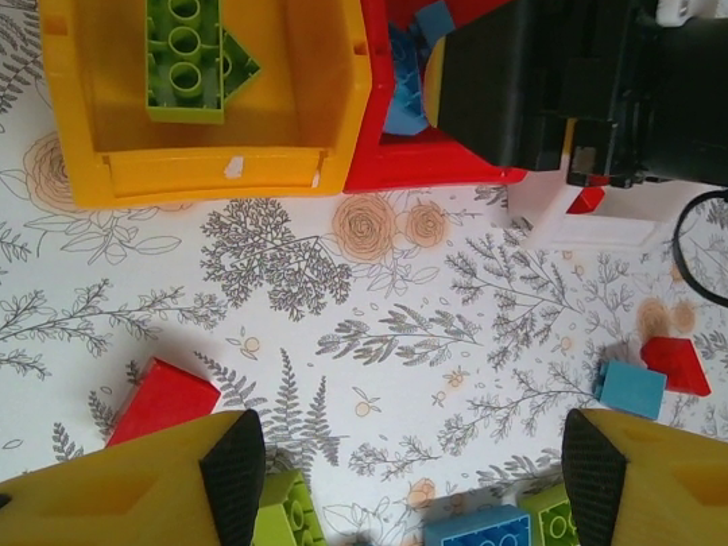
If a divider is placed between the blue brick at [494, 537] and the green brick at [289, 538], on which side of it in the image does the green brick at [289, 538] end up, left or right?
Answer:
left
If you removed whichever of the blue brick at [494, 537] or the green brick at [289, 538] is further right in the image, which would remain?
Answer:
the green brick
